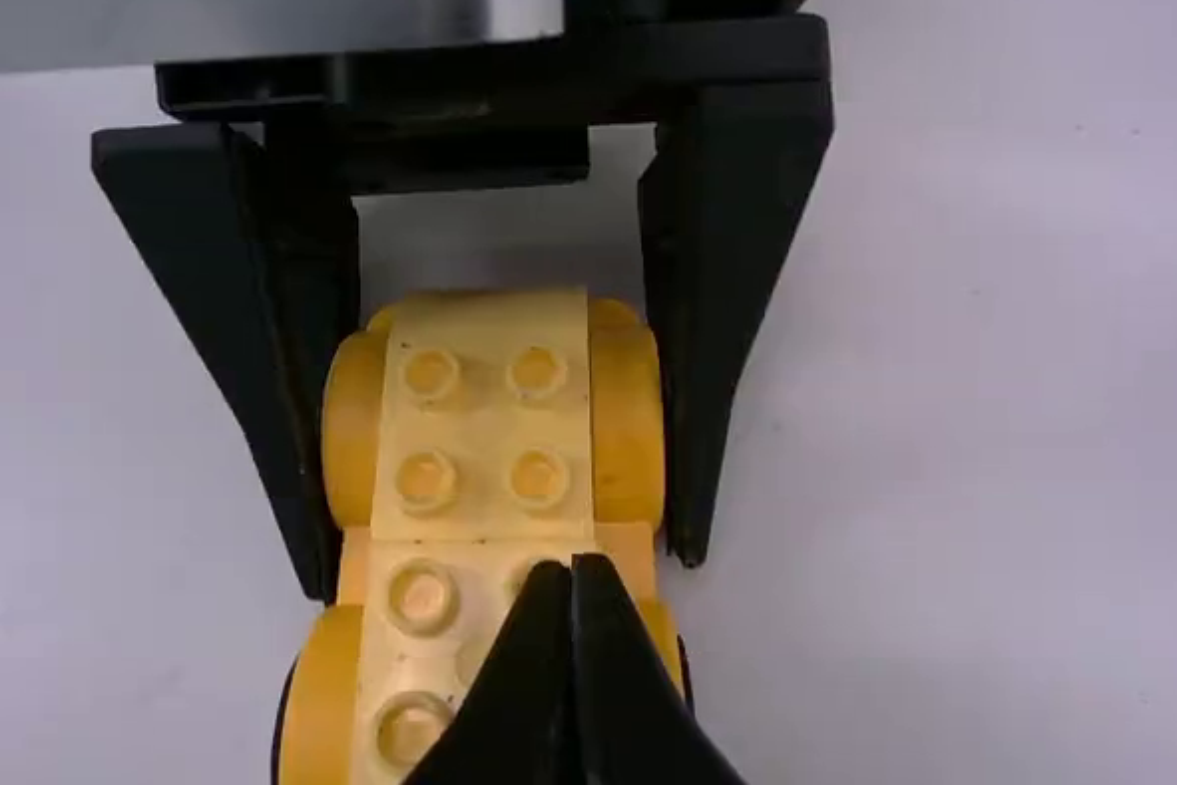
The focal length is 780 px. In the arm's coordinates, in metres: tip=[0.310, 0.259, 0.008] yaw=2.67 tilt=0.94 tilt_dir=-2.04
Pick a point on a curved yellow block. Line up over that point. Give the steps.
Curved yellow block: pixel (317, 740)
Spot straight below the gripper: (578, 641)
Offset right in the picture ≈ -0.034 m
Offset up in the picture ≈ -0.015 m
Picture right, in the arm's axes = (cos(yaw), sin(yaw)) = (cos(2.67), sin(2.67)) = (-0.891, 0.454)
Picture up, in the arm's axes = (-sin(yaw), cos(yaw)) = (-0.454, -0.891)
Move = offset right · picture right + offset up · picture up = -0.034 · (-0.891, 0.454) + (-0.015) · (-0.454, -0.891) = (0.037, -0.002) m
Goal = tip + move = (0.310, 0.259) + (0.037, -0.002) = (0.347, 0.257) m
Distance to move = √(0.037² + (-0.002)²) = 0.037 m
Lined up to begin with (within 0.02 m)? 0.037 ≥ 0.02, so no
